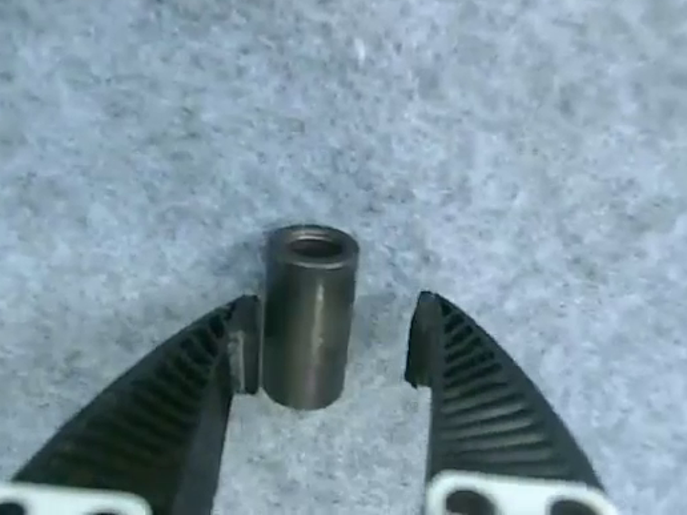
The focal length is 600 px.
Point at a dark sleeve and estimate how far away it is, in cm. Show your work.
Location: (310, 317)
Edge pixels: (306, 409), (313, 226)
Size in the image = sqrt((313 - 306)^2 + (409 - 226)^2) = 183 px
True size: about 3.4 cm
Depth = focal length * true size / size in the image = 600 * 3.4 / 183 = 11.1 cm
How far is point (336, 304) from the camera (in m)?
0.106
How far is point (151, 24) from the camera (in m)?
0.105
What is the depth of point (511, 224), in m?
0.123
